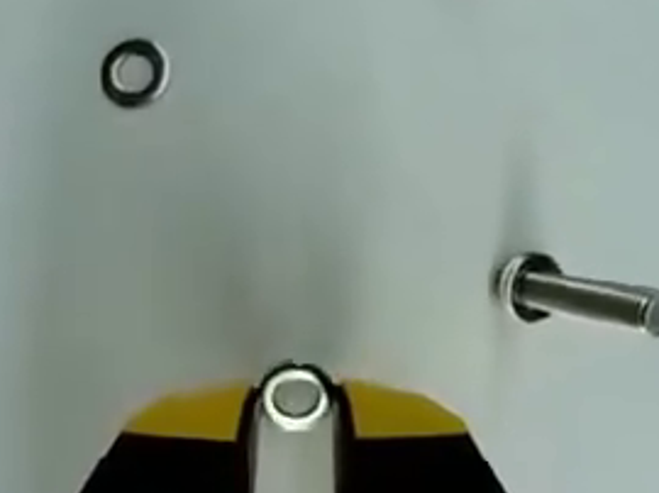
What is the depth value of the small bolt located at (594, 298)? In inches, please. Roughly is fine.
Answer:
Its depth is about 4 inches.
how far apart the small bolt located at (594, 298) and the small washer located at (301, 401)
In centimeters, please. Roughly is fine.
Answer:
Around 8 centimeters.
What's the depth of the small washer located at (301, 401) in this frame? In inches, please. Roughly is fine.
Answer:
Depth: 5 inches.
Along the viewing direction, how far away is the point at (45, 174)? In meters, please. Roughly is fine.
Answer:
0.12 meters or so.
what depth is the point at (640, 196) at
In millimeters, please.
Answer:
Estimated at 151 millimeters.
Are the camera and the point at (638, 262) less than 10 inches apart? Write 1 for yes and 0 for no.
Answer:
1
